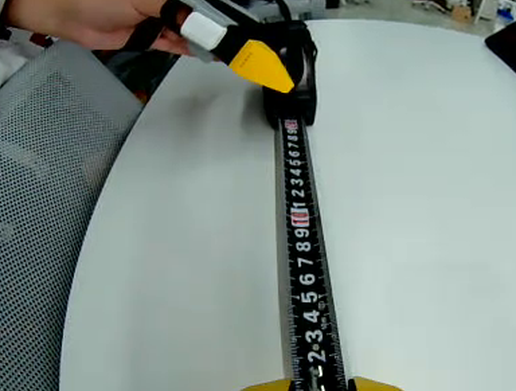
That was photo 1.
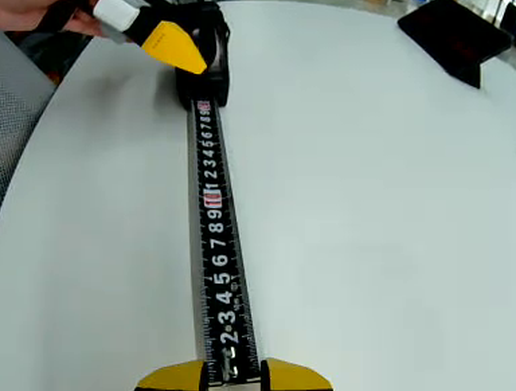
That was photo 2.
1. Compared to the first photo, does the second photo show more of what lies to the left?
no
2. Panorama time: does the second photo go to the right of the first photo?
yes
